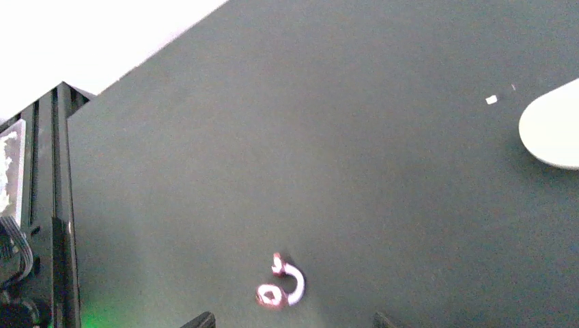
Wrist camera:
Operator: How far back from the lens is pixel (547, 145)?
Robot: It's about 14.4 cm away.
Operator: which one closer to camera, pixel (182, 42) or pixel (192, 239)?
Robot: Pixel (192, 239) is closer to the camera.
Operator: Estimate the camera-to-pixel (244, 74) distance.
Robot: Its depth is about 26.9 cm.
